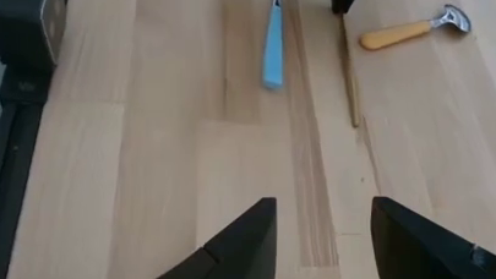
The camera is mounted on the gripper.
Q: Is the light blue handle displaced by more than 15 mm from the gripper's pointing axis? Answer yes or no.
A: yes
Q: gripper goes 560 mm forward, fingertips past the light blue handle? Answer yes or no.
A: yes
